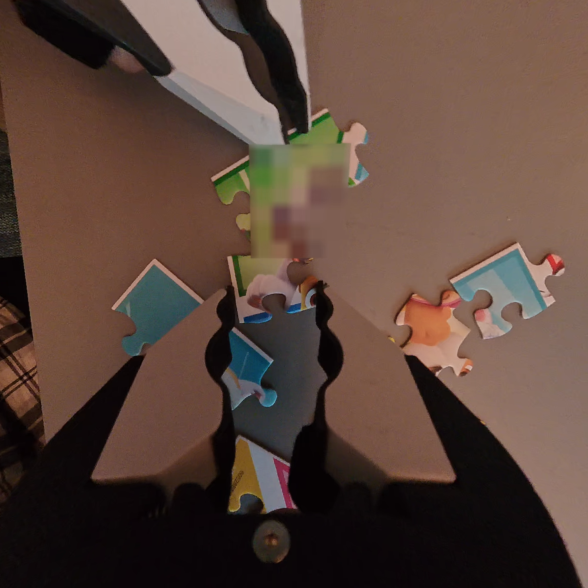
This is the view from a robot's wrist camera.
At what distance from the camera does the spot at (259, 279) appear (mm)? Reply in plain English.
Answer: Maybe 158 millimeters.
If I'm looking through this camera, how far away is the spot at (555, 249) (mm)? Reply in plain English.
Answer: 165 millimeters from the camera.
Can you tell if the spot at (76, 418) is closer to the camera than the spot at (222, 248)? Yes or no?
Answer: Yes
Need depth of the spot at (164, 172) from the camera. Measure in mm. Reply in plain English.
Answer: I'd estimate 161 millimeters.
depth from camera for the spot at (493, 119)
Measure in mm. Reply in plain English.
Answer: I'd say 170 millimeters.
Along the viewing direction, how far away is the spot at (236, 248) (mm)? Reply in plain English.
Answer: Approximately 159 millimeters.
